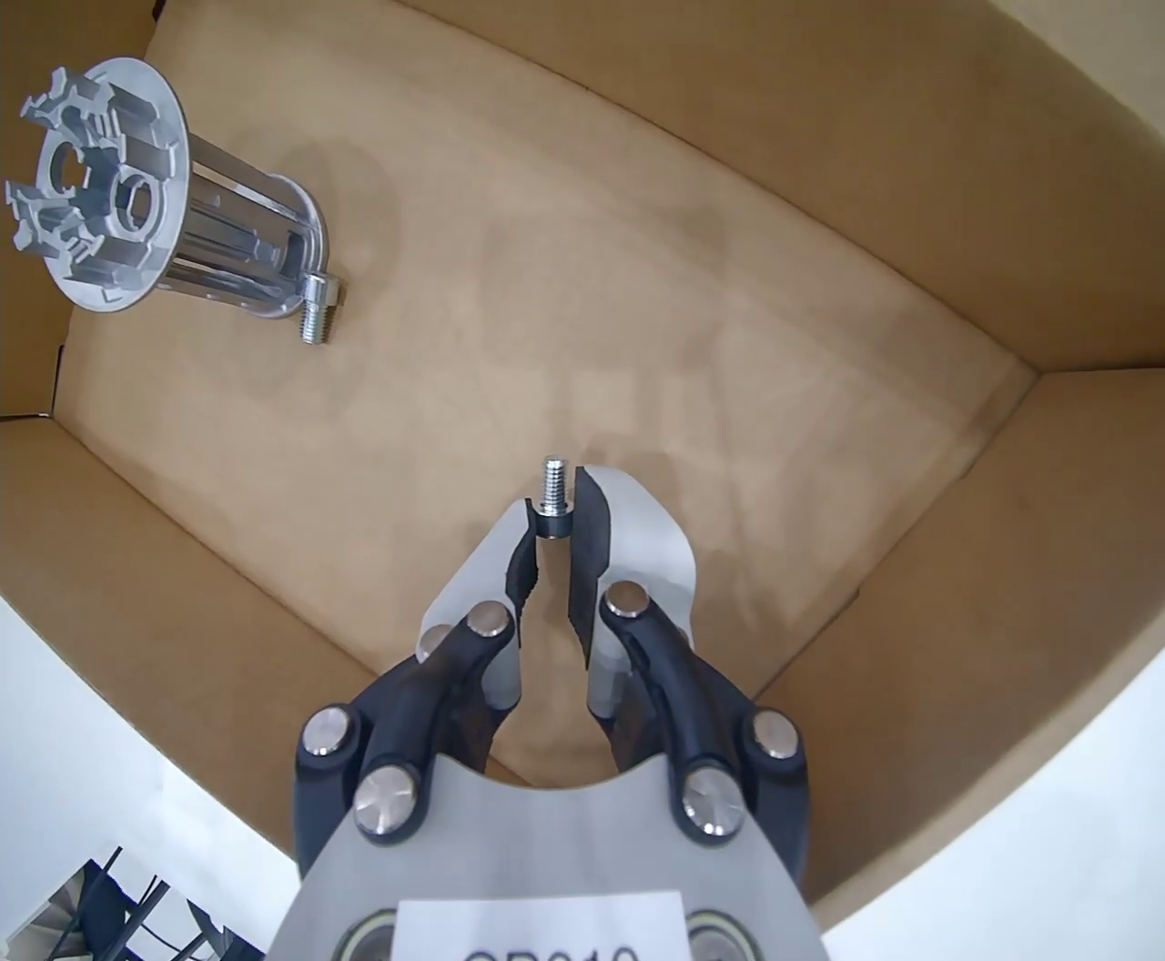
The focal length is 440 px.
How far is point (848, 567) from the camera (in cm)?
11.9
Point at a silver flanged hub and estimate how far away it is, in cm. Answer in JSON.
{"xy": [119, 219], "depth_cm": 8.5}
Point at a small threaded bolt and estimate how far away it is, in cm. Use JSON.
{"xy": [554, 496], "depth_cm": 12.0}
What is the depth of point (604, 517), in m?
0.101
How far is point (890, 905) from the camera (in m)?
0.143
